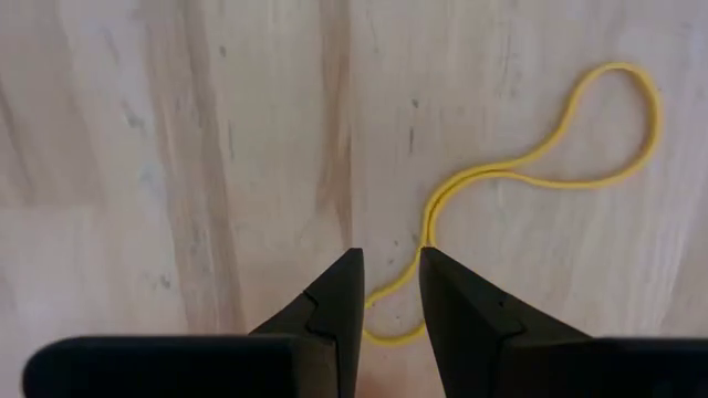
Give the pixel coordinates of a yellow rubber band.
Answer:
(530,175)

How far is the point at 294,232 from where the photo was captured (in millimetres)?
146

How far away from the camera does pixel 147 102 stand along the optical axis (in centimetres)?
12.6

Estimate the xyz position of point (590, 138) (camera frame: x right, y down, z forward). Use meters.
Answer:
(0.091, -0.024, 0.138)

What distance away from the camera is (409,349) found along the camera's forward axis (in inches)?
6.58

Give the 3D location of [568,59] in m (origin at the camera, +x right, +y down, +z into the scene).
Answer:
(0.076, -0.051, 0.127)

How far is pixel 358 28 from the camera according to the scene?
4.76 inches

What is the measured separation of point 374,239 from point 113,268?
10.9 centimetres

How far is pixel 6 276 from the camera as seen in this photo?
145mm

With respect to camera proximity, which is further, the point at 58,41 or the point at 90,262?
the point at 90,262

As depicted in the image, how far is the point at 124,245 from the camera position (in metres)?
0.144

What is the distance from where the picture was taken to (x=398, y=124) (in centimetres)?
13.2

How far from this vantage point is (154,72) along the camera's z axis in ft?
0.403

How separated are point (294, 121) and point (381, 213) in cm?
4.9

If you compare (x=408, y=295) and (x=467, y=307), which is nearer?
(x=467, y=307)

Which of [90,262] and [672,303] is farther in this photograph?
[672,303]

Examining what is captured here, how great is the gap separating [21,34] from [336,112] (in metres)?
0.106

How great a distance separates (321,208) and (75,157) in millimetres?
93
